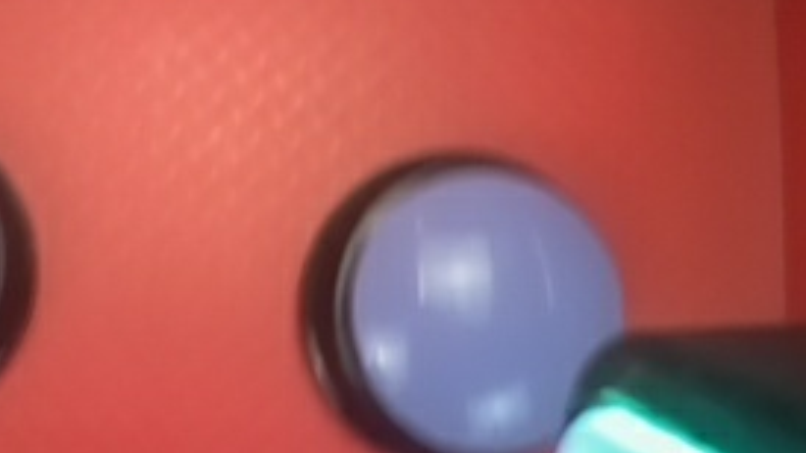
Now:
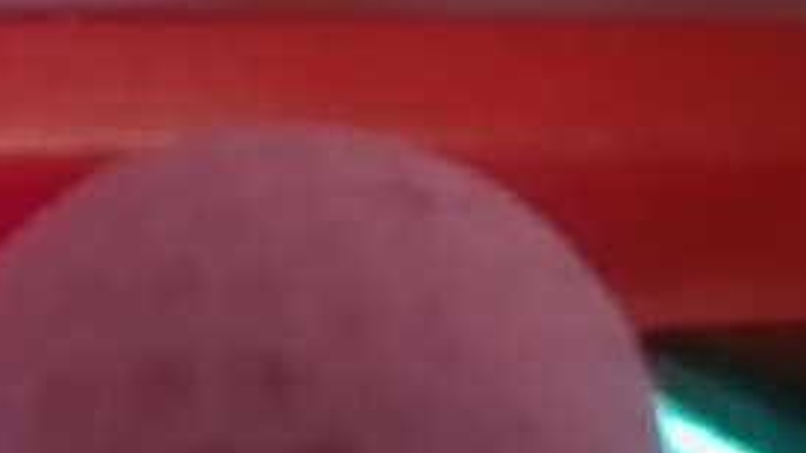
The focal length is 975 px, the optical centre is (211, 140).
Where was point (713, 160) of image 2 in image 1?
out of view
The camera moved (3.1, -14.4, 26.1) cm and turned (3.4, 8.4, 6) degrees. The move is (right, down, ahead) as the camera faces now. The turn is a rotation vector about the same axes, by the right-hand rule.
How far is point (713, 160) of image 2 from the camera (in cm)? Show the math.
Match in image 1: out of view, so can't triangulate
Depth by eye ≈ 6.8 cm
